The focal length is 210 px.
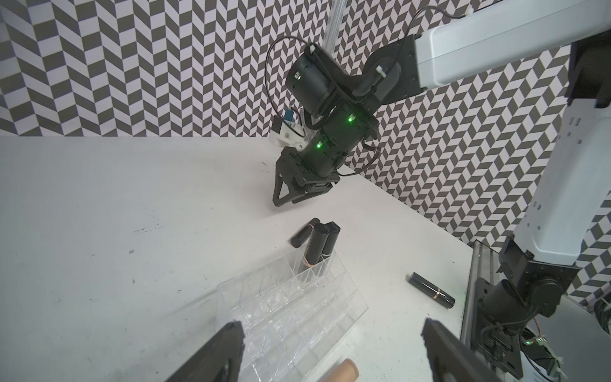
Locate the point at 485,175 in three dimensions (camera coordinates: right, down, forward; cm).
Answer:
(44.1, -7.4, 58.1)

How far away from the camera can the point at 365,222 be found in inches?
20.11

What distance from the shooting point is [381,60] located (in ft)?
0.86

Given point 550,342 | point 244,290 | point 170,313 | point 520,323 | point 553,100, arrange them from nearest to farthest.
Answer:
point 170,313 → point 244,290 → point 520,323 → point 550,342 → point 553,100

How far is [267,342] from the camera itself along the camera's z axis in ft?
0.78

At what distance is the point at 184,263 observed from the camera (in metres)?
0.28

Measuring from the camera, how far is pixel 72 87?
15.27 inches

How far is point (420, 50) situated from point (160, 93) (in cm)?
54.0

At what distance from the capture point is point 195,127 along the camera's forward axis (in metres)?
0.57

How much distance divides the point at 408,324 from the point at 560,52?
2.035 feet

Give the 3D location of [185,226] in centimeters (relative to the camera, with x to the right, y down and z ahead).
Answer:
(-21.0, 3.3, 32.5)

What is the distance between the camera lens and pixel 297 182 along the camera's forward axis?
1.097 feet

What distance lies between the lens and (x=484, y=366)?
65 millimetres

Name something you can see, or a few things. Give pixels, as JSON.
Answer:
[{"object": "clear organizer", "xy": [291, 311]}]

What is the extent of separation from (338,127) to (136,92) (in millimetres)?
463

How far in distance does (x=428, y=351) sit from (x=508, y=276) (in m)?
0.35

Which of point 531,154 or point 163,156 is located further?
point 531,154

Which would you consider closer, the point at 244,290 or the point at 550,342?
the point at 244,290
